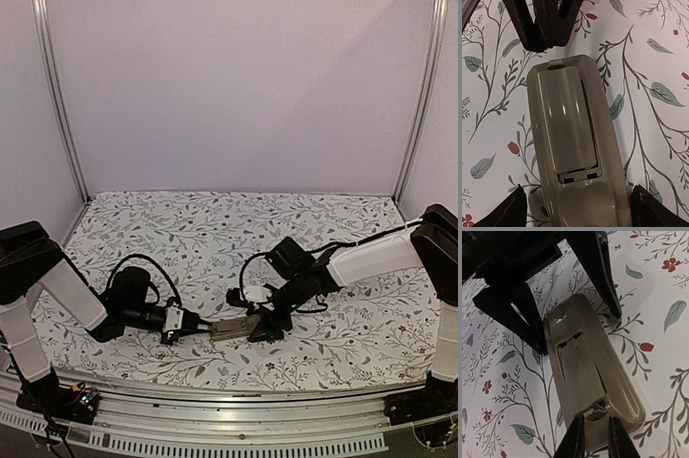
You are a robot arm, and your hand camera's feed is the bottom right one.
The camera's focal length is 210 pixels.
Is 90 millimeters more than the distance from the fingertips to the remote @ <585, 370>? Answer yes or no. yes
